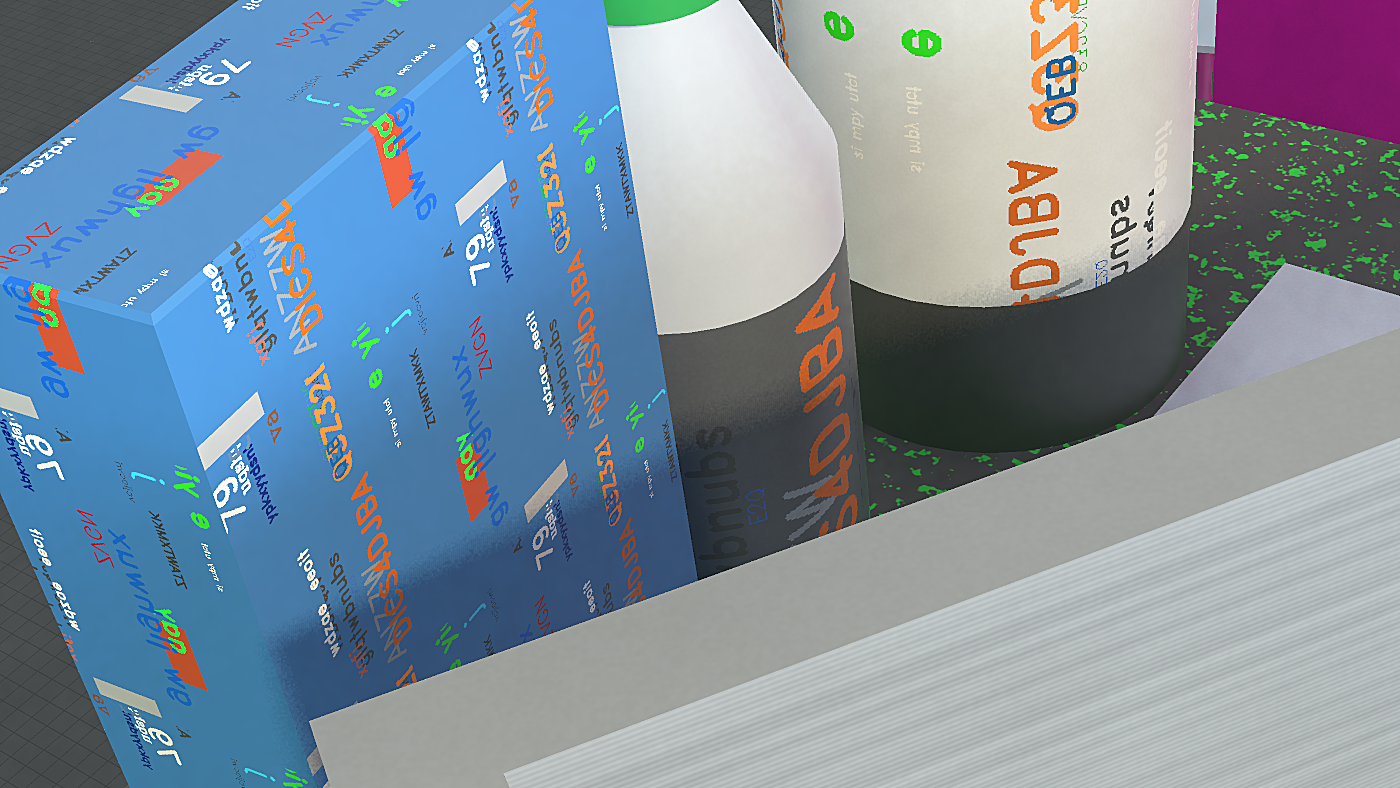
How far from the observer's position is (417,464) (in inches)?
10.15

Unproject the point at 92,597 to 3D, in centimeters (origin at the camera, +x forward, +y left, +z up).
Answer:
(25.3, 7.5, -2.5)

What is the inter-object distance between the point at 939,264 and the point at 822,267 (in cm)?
7.9

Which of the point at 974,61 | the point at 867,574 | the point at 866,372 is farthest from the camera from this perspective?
the point at 866,372

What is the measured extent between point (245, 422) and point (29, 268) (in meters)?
0.028

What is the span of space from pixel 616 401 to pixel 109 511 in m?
0.085

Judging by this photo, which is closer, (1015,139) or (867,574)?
(867,574)

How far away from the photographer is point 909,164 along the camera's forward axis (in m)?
0.407

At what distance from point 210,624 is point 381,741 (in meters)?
0.080

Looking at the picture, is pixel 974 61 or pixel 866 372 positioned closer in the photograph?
pixel 974 61

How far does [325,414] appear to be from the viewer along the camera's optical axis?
23.9 centimetres

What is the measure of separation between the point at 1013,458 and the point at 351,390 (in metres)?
0.232

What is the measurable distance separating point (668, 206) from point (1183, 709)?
154 millimetres

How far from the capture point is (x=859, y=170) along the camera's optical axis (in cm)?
41.6

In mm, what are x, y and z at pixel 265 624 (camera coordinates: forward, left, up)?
(238, 51, -27)

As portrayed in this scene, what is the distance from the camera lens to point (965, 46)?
0.386m

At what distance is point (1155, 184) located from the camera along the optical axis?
1.377ft

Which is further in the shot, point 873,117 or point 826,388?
point 873,117

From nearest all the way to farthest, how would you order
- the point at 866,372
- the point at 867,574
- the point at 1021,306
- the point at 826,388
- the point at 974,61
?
the point at 867,574, the point at 826,388, the point at 974,61, the point at 1021,306, the point at 866,372

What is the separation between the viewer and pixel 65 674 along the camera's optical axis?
177.7 centimetres

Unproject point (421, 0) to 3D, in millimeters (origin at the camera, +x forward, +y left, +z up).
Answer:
(259, 35, 50)

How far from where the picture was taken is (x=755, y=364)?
345mm

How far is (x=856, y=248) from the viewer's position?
1.410ft
